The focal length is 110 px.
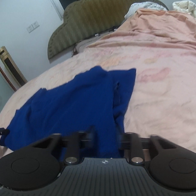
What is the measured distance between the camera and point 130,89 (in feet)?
0.73

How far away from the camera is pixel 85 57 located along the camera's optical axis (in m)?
0.54

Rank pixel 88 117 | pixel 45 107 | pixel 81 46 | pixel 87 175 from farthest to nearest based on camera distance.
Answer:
pixel 81 46 > pixel 45 107 > pixel 88 117 > pixel 87 175

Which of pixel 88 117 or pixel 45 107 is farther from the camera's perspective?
pixel 45 107

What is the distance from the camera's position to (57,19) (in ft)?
3.67

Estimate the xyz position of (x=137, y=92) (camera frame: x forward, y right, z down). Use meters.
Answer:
(0.216, 0.079, -0.011)

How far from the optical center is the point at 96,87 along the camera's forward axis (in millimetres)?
220

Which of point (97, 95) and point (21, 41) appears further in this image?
point (21, 41)

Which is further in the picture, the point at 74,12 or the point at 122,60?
the point at 74,12

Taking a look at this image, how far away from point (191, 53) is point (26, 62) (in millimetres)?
1694

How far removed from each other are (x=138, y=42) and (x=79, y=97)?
32.0 cm

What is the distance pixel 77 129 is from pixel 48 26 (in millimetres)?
1510

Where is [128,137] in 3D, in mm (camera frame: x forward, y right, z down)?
(91, 26, 35)

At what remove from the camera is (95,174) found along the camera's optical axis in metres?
0.05

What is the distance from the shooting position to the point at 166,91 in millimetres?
182

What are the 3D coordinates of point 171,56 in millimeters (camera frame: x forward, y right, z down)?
(244, 200, -116)

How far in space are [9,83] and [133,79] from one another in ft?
5.89

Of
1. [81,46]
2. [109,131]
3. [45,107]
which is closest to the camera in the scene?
[109,131]

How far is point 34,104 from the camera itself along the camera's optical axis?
0.32 m

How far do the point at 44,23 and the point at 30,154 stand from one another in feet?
5.21

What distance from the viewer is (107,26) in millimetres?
1289

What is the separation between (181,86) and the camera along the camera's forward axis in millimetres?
171

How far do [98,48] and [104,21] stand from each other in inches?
40.39
